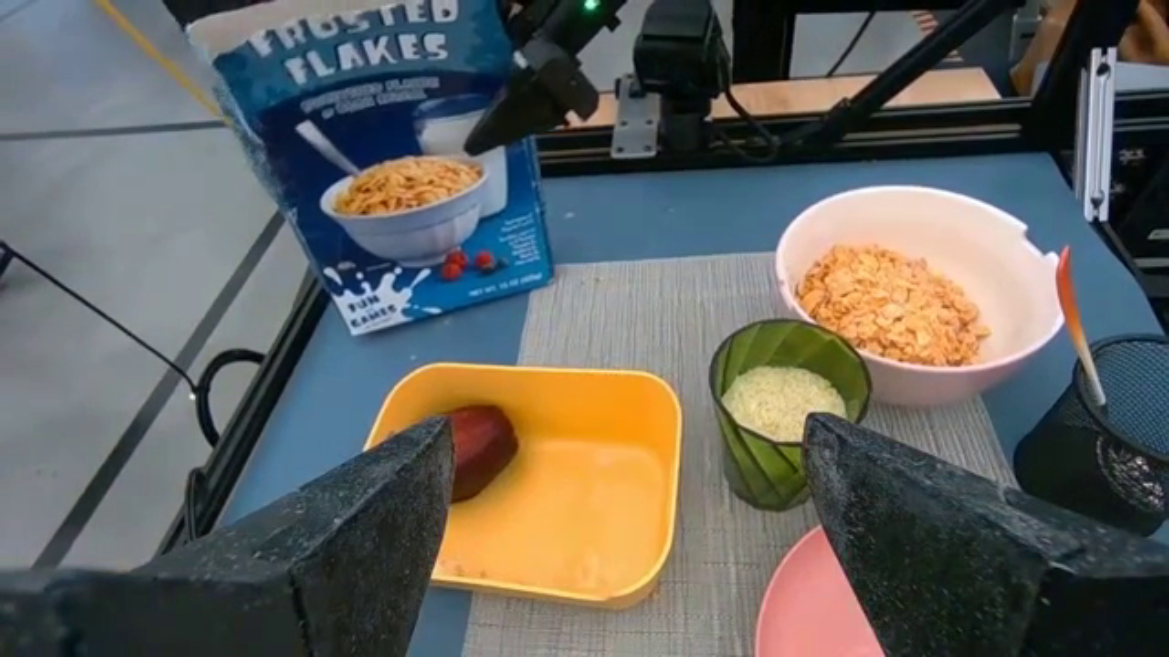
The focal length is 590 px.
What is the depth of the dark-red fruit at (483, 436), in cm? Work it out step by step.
True span ≈ 5.8 cm
Edge pixels: (482, 405), (485, 487)
Span in the image = sqrt((485 - 482)^2 + (487 - 405)^2) = 82 px
Depth = focal length * true span / span in the image = 590 * 5.8 / 82 = 41.7 cm
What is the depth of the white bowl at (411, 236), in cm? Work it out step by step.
True span ≈ 11.3 cm
Edge pixels: (337, 224), (480, 216)
Span in the image = sqrt((480 - 337)^2 + (224 - 216)^2) = 143 px
Depth = focal length * true span / span in the image = 590 * 11.3 / 143 = 46.6 cm
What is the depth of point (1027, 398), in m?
0.428
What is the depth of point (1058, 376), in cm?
43.6
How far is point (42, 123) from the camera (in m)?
2.934
